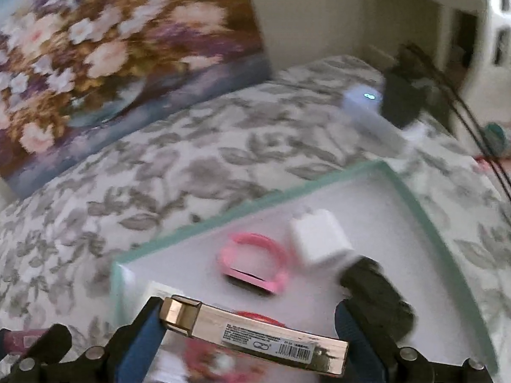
depth of the pink wristband: 9.2 in
width across the white charger plug: 1.7 in
distant one of the flower painting, the white charger plug: the flower painting
shallower of the tray and the gold lighter: the gold lighter
the small lit indicator depth from viewpoint: 11.2 in
